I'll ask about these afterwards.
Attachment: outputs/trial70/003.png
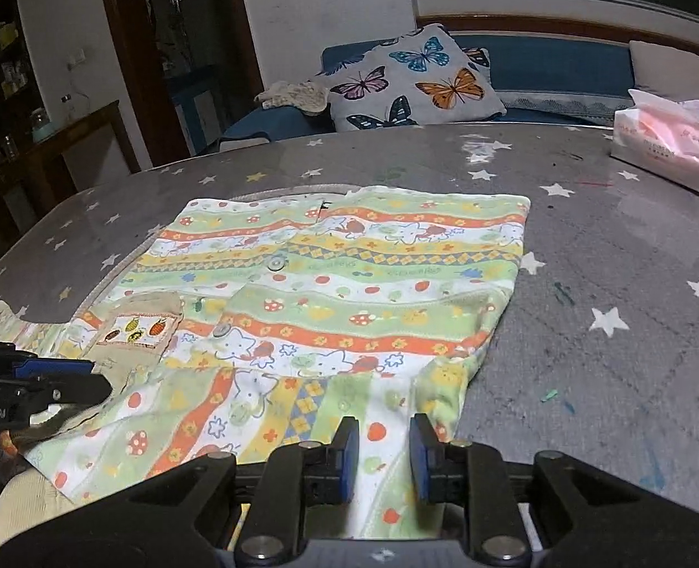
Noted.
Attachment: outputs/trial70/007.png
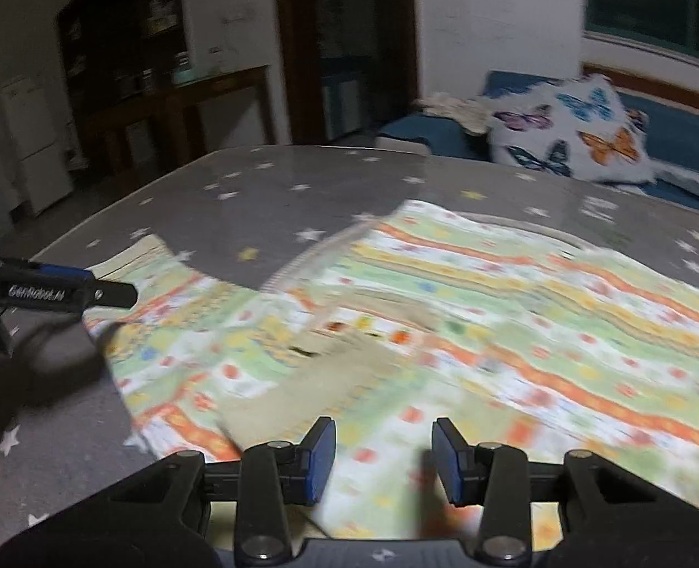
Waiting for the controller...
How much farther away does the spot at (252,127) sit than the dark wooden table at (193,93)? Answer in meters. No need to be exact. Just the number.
0.67

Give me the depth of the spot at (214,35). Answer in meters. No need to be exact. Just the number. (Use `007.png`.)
2.34

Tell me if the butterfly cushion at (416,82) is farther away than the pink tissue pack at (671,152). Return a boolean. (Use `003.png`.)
true

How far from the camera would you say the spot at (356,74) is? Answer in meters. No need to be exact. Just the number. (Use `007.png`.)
3.22

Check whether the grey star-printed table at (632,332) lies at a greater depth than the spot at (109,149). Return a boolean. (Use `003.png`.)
false

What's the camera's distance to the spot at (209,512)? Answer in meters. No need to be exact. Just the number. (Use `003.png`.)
0.07

